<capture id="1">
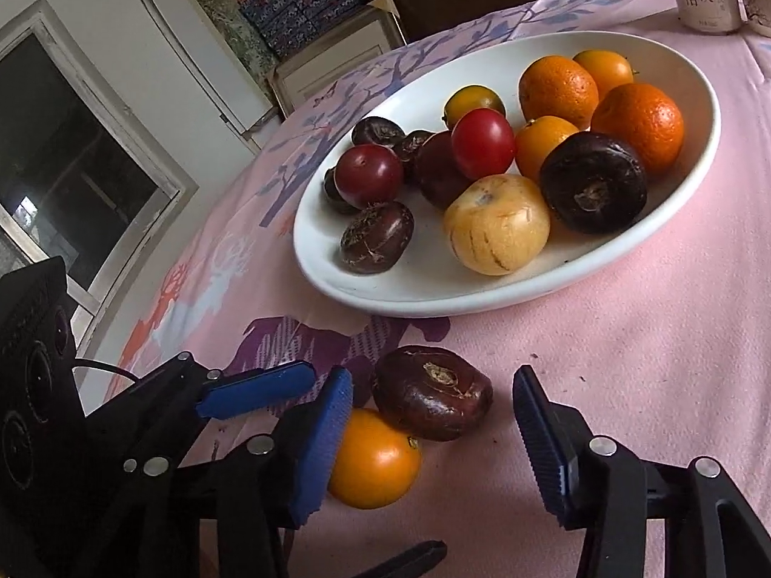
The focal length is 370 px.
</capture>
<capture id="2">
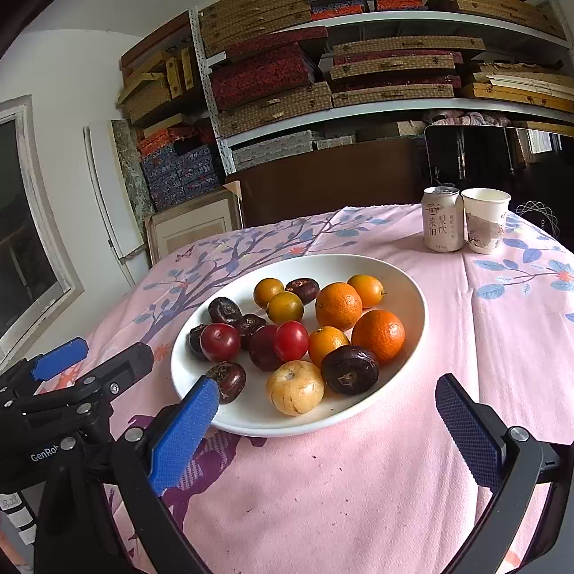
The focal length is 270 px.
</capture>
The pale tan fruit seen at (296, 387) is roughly 4.0 cm across.
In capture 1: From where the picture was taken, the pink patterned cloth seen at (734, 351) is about 9.3 cm away.
